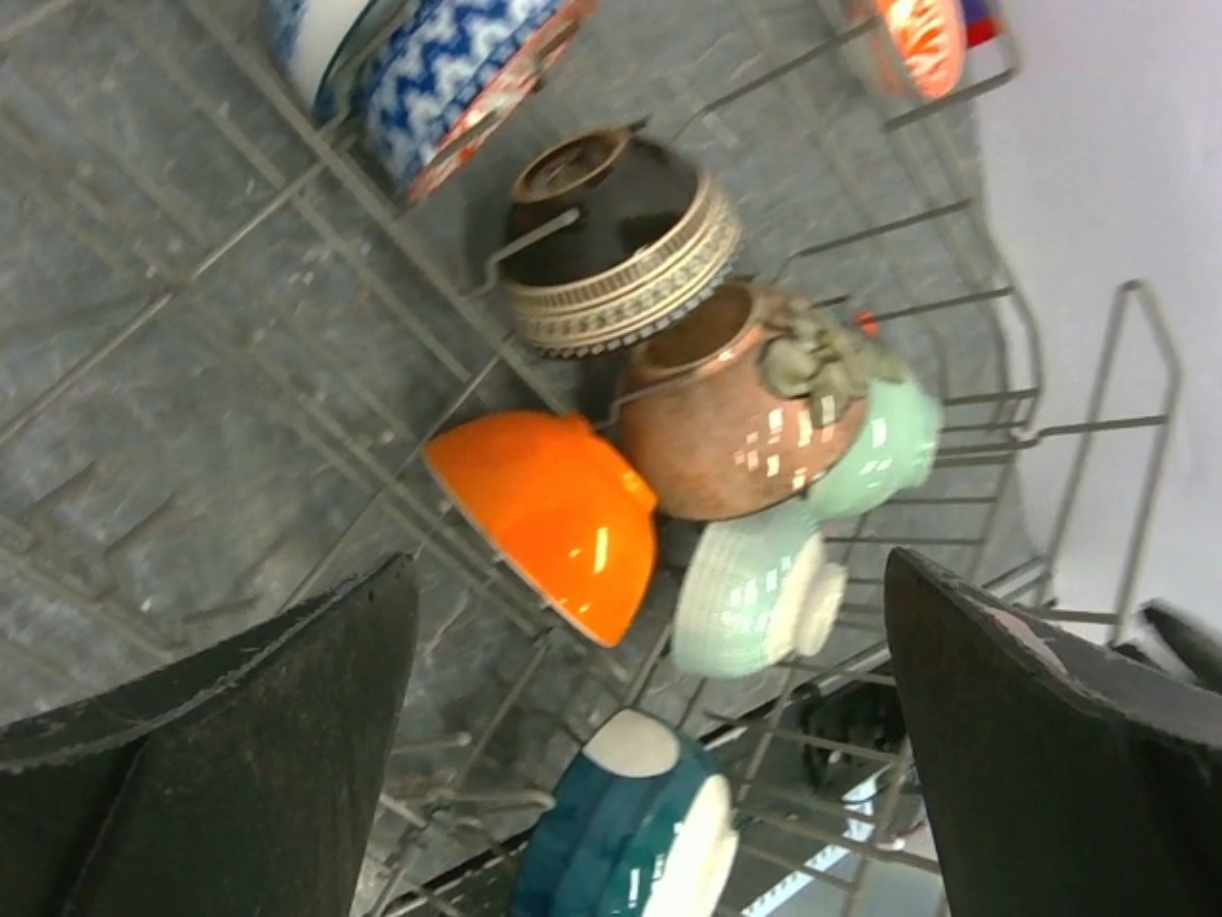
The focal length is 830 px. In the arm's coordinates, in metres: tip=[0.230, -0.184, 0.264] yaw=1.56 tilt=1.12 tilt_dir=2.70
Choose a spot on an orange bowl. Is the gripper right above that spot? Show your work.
Orange bowl: pixel (558, 501)
Going straight down, the gripper lands at: (251, 543)
Offset right in the image ≈ 0.080 m
Offset up in the image ≈ 0.016 m
Image right, in the arm's axes = (cos(yaw), sin(yaw)) = (cos(1.56), sin(1.56)) = (0.011, 1.000)
Image up, in the arm's axes = (-sin(yaw), cos(yaw)) = (-1.000, 0.011)
Move = offset right × image right + offset up × image up = 0.080 × (0.011, 1.000) + 0.016 × (-1.000, 0.011) = (-0.015, 0.080) m
Target = tip + move = (0.230, -0.184) + (-0.015, 0.080) = (0.215, -0.104) m
Distance to move = √((-0.015)² + 0.080²) = 0.081 m
Lined up (within 0.02 m)? 0.081 ≥ 0.02, so no
